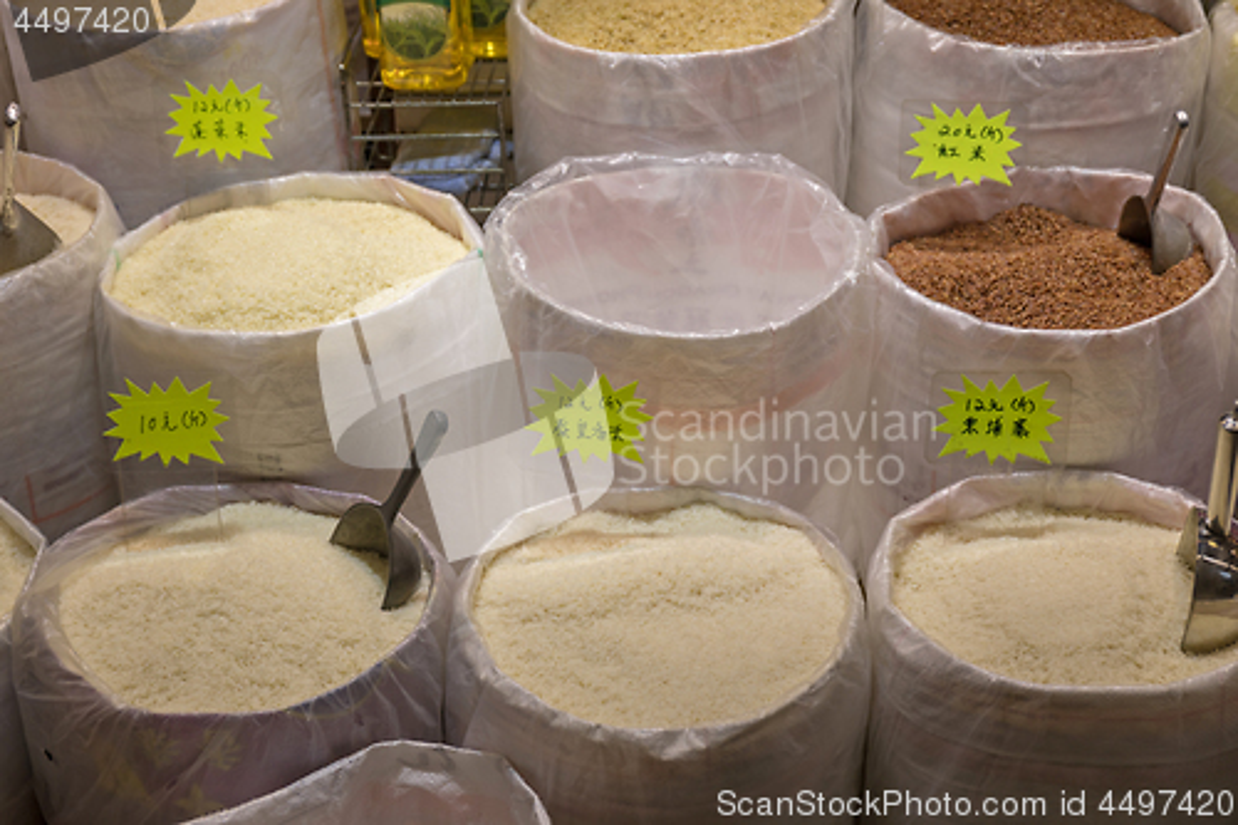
The breadth of the metal scoop seen at (385,516) is about 0.08 m.
The object referred to as the bulk rice pile seen at (664,618) is roughly 0.39 m long.
The object referred to as the green price tag seen at (999,419) is roughly 0.13 m long.
